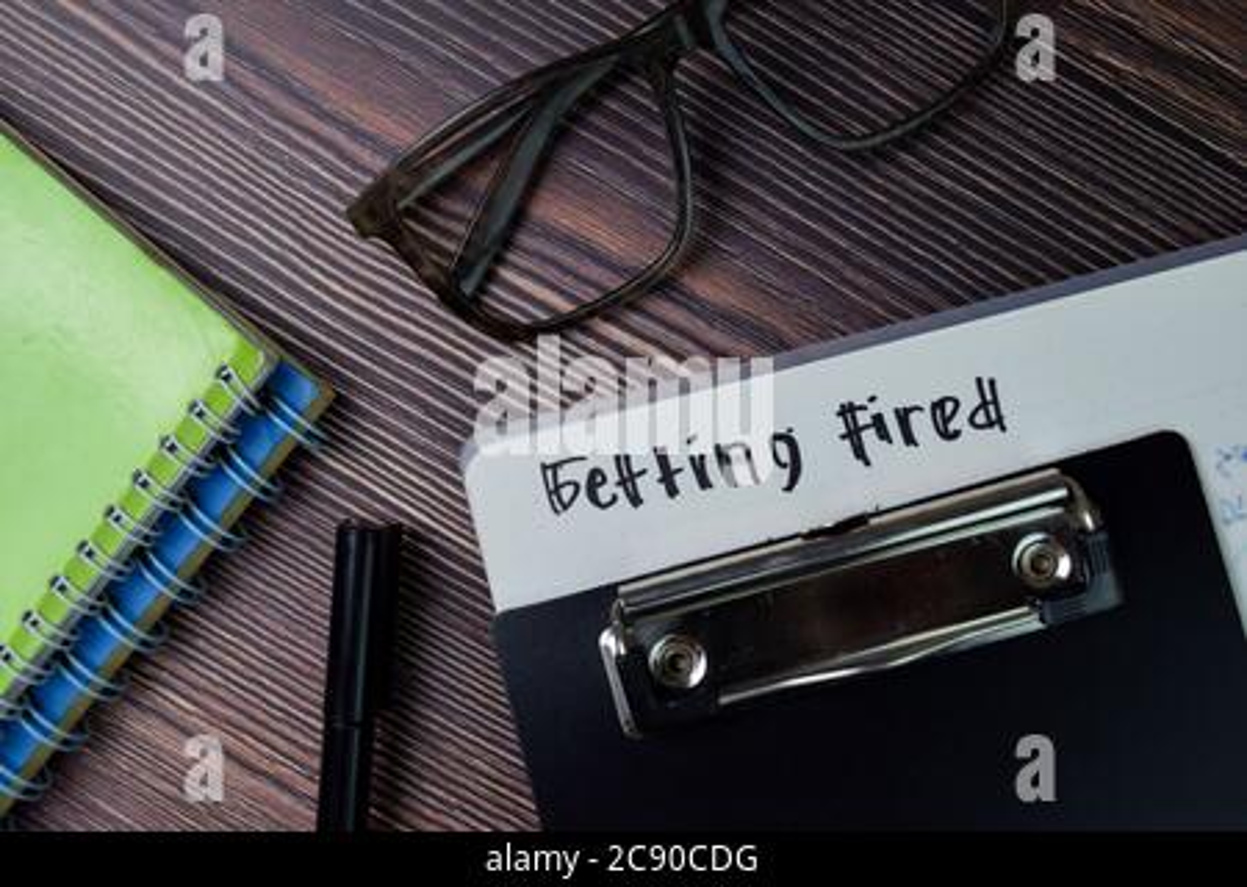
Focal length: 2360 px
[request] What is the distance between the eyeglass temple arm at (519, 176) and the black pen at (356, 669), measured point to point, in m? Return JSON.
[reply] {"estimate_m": 0.107}
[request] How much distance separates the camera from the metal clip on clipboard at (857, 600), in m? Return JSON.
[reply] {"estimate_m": 0.460}
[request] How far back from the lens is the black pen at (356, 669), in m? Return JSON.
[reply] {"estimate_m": 0.487}
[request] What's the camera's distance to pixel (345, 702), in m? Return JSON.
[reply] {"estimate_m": 0.488}
